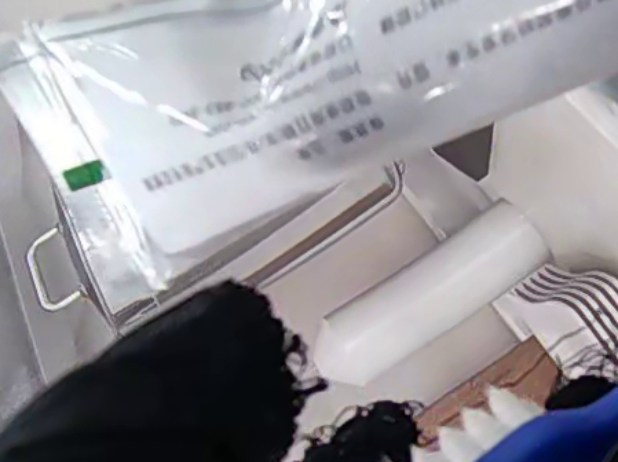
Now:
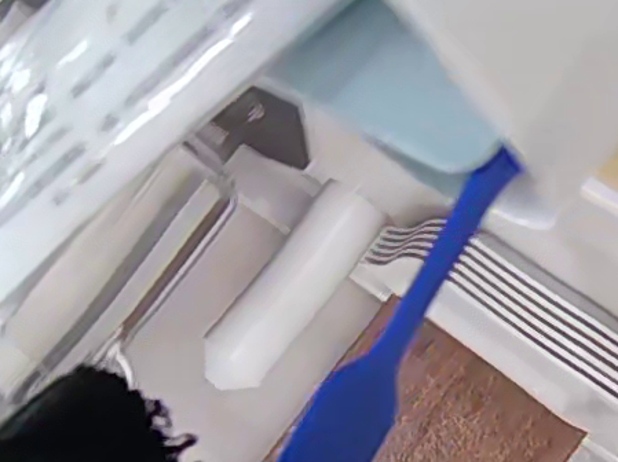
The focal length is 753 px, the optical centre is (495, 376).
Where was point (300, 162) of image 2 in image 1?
[476, 172]
